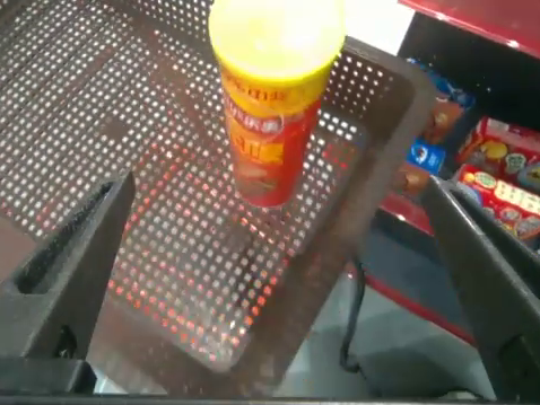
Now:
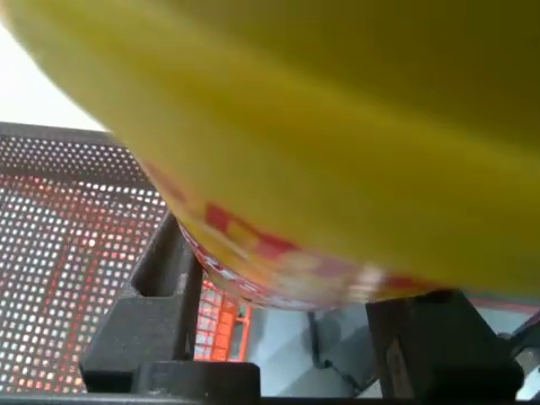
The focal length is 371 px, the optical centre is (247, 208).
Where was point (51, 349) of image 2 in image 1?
[154, 223]
